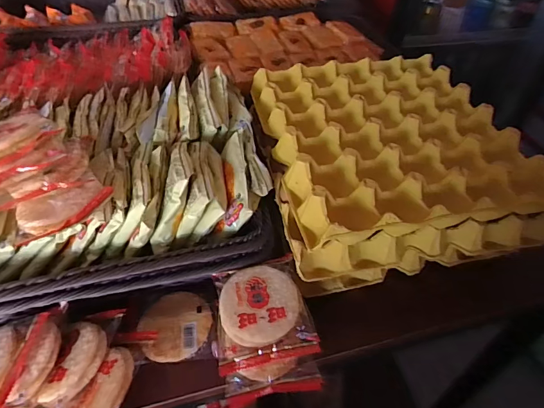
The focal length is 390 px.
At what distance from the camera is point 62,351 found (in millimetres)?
379

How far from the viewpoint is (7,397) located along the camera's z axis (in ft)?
1.12

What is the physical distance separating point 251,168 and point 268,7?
2.398 feet

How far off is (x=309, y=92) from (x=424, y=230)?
0.771 feet

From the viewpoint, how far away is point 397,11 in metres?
1.24

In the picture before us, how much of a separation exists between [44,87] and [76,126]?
189 millimetres

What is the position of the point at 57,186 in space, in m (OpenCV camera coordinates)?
(-0.195, -0.017, 0.360)

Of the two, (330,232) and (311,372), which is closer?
(330,232)

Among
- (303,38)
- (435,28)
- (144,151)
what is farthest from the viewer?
(435,28)

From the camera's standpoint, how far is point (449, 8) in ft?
4.50

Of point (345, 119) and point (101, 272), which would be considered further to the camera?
point (345, 119)

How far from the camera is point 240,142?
17.42 inches

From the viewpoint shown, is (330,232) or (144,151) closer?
(330,232)

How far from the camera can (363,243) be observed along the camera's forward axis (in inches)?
15.99

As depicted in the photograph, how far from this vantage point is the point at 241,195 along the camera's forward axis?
409mm

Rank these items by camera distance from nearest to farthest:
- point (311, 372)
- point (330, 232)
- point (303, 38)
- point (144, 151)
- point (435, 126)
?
point (330, 232), point (311, 372), point (144, 151), point (435, 126), point (303, 38)

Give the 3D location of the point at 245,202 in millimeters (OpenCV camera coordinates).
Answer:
(-27, -2, 403)

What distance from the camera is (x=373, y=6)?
1.51 metres

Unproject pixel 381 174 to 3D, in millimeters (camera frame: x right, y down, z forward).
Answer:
(122, -33, 436)

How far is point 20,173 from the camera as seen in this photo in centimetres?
34.8

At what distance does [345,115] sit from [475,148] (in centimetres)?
16.0

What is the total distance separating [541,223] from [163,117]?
1.532 ft

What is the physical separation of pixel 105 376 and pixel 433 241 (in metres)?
0.34
